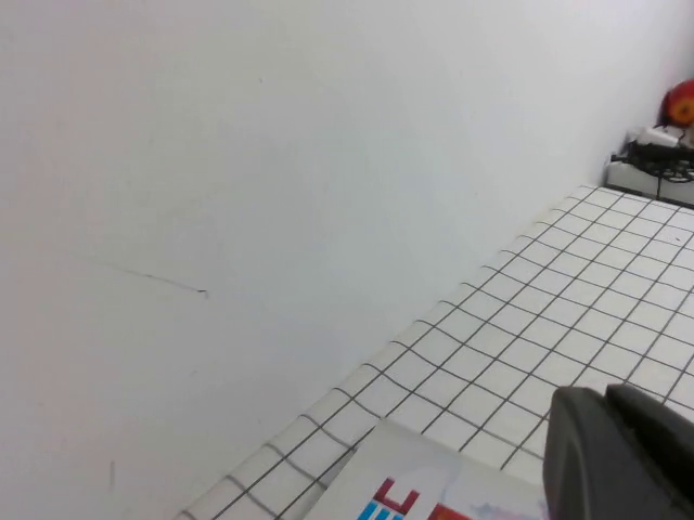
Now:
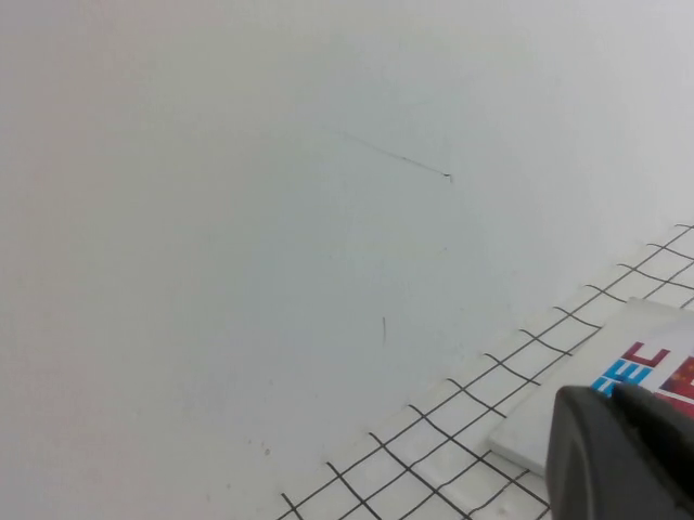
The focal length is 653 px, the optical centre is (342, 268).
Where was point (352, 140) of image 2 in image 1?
[88, 259]
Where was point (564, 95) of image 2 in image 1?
[335, 203]
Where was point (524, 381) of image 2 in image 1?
[270, 519]
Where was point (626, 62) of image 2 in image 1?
[394, 169]
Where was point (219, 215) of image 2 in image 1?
out of view
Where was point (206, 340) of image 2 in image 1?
out of view
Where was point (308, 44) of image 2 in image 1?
[32, 144]
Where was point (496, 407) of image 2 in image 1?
out of view
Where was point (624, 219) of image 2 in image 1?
[376, 318]
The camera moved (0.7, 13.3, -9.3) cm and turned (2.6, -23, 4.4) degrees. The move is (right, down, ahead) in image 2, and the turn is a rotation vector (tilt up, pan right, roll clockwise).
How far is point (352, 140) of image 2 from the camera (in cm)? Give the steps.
Same point in image 1: (88, 259)
Lens distortion: small
Without the rotation = (88, 259) rotated by (-2.6, 23, -4.4) degrees = (363, 297)
Shift in y = 297 - 140 = 157 px
Pixels from centre = 297 - 268 = 29 px
Depth = (focal length * move down - pixels from centre * move ahead) / shift = (653 * 13.3 - 29 * (-9.3)) / 157 = (8684.9 - (-269.7)) / 157 = 8954.6 / 157 = 57.0 cm
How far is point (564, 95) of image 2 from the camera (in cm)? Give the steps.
Same point in image 1: (335, 203)
Lens distortion: small
Without the rotation = (335, 203) rotated by (-2.6, 23, -4.4) degrees = (606, 219)
Shift in y = 219 - 95 = 124 px
Pixels from centre = 219 - 268 = -49 px
Depth = (focal length * move down - pixels from centre * move ahead) / shift = (653 * 13.3 - (-49) * (-9.3)) / 124 = (8684.9 - 455.7) / 124 = 8229.2 / 124 = 66.4 cm
